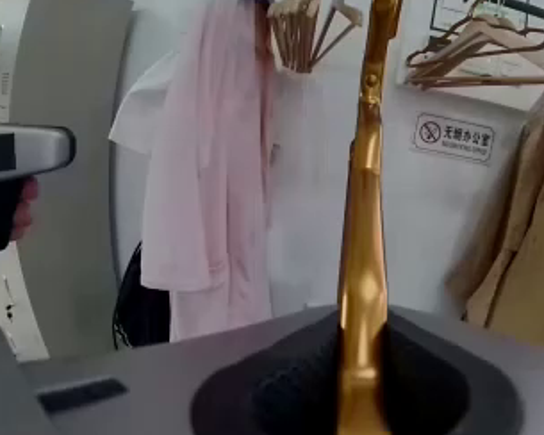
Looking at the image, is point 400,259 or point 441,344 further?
point 400,259

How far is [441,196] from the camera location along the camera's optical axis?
0.69m

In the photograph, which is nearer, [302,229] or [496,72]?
[496,72]

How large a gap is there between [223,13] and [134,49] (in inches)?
31.68

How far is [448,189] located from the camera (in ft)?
2.22

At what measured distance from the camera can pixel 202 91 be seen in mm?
399

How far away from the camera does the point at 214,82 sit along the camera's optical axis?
0.43m

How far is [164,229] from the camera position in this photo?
0.43 meters

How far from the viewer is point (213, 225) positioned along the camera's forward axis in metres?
0.52

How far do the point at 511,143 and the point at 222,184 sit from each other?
80.1 centimetres

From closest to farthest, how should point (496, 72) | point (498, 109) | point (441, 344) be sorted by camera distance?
1. point (441, 344)
2. point (496, 72)
3. point (498, 109)

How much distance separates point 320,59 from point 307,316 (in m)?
0.81

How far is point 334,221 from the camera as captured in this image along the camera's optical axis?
0.84 m

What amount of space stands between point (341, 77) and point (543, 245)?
69.4 cm

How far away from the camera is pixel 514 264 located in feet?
1.46

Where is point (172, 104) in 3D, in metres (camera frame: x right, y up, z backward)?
(-0.156, 0.162, -0.392)

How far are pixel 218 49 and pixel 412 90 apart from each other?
21.88 inches

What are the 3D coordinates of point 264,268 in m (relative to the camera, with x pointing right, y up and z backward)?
(-0.020, -0.131, -0.721)

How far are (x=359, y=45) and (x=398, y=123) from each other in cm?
27.1

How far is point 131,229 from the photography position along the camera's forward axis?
1.13 m

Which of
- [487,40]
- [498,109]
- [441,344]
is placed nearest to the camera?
[441,344]

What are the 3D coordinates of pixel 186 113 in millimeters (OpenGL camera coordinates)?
(-133, 149, -394)
